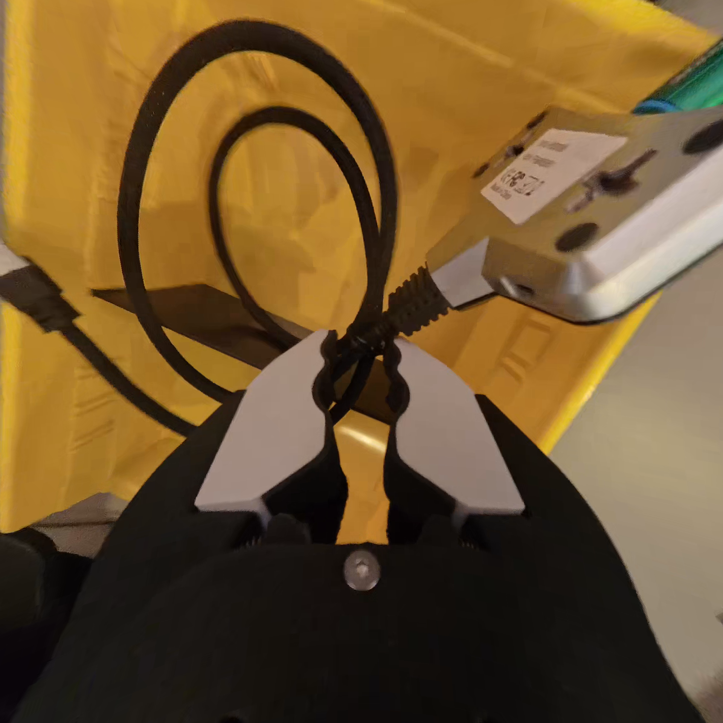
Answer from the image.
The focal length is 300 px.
* **the black divider at <188, 309> distance from lens (centimeters):** 16.7
* **closer to viewer the point at <645, 101> vs the yellow bin at <450, 98>:** point at <645, 101>
* **the silver switch at <586, 203> depth (from camera) (centimeters):** 6.2
* **the green plug at <696, 86> range from camera (centimeters):** 6.6
* **far object the point at <522, 273> vs the point at <237, 393>:** point at <237, 393>
* **less depth (the point at <299, 153> vs the point at <458, 304>):** point at <458, 304>
